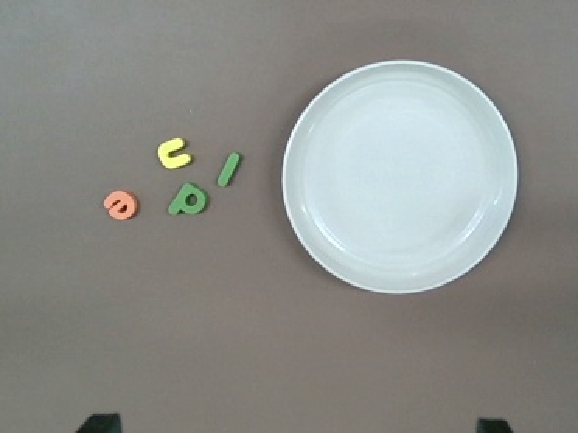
How far from the camera would you say the beige plate at column 401, row 174 is?
Options: 51.9 cm | 25.8 cm | 104.3 cm | 209.9 cm
Answer: 51.9 cm
how far is the spot at pixel column 386, row 242 from the beige plate at column 401, row 174 in real life
Options: 0.6 cm | 1.4 cm | 6.3 cm | 2.9 cm
Answer: 6.3 cm
Estimate how far from the lens the spot at pixel column 415, row 323 is.
Options: 26.4 cm | 238.0 cm | 54.9 cm | 114.3 cm
Answer: 54.9 cm
Is the gap between the camera and the spot at pixel column 358, row 174 smaller than 34 cm?
Options: No | Yes
Answer: No
How long would a straight line from the spot at pixel column 358, row 174 to the spot at pixel column 518, row 362 be?
Options: 33.7 cm | 23.5 cm | 16.3 cm
Answer: 23.5 cm
Depth of the spot at pixel column 449, row 408 from the viewer?
Options: 56.3 cm | 39.5 cm
Answer: 56.3 cm
In the actual world, the spot at pixel column 449, row 408 is how far from the spot at pixel column 364, row 348?
Options: 35.2 cm | 19.1 cm | 5.6 cm | 10.3 cm
Answer: 10.3 cm
Depth of the spot at pixel column 316, row 34 from the viewer?
Options: 25.9 cm | 50.4 cm
Answer: 50.4 cm
